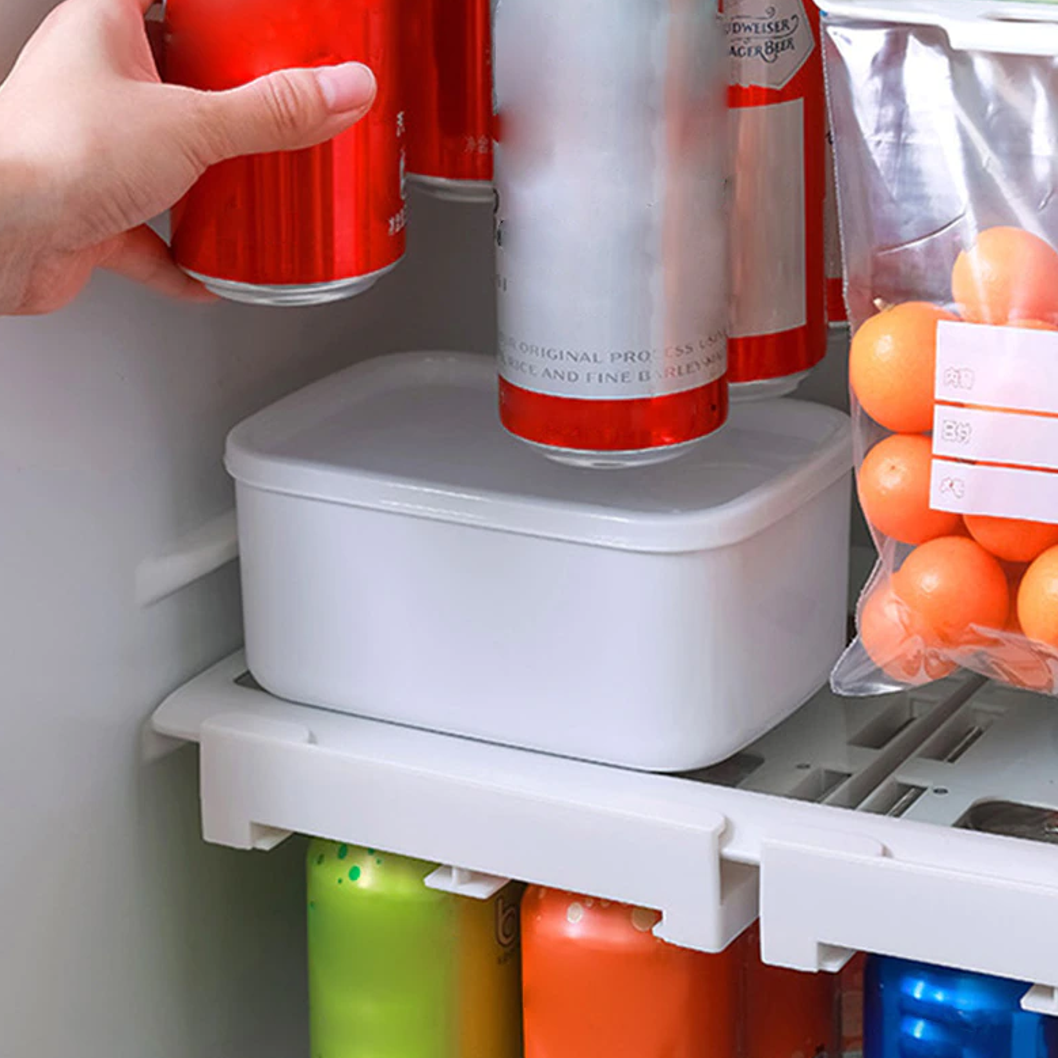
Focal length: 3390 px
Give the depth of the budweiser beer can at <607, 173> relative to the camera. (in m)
About 0.943 m.
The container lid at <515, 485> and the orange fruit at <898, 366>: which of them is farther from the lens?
The container lid, by depth.
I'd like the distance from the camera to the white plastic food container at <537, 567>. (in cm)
The depth is 102.8 cm.
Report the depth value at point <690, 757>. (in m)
Close to 1.020 m.
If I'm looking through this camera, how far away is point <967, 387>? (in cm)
Estimated at 90.3 cm.
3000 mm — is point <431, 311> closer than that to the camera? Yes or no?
Yes
